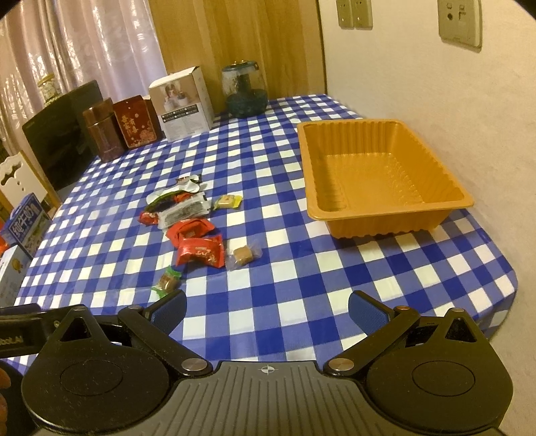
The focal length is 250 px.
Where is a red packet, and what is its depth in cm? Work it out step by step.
Pixel: (207, 250)
Edge pixels: (178, 249), (224, 251)
Apparent size = sqrt((224 - 178)**2 + (251 - 249)**2) = 46 px
Real size ~ 6.0 cm
Distance from the camera = focal length * real size / apparent size = 250 * 6.0 / 46 = 32.6 cm
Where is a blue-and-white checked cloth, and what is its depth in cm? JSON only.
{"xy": [280, 308], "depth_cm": 26.1}
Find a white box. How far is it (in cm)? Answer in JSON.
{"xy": [179, 96], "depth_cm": 57.4}
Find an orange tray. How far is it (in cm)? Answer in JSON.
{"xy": [373, 179], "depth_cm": 39.2}
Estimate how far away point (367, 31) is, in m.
0.397
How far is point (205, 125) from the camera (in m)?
0.649
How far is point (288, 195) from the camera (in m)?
0.396
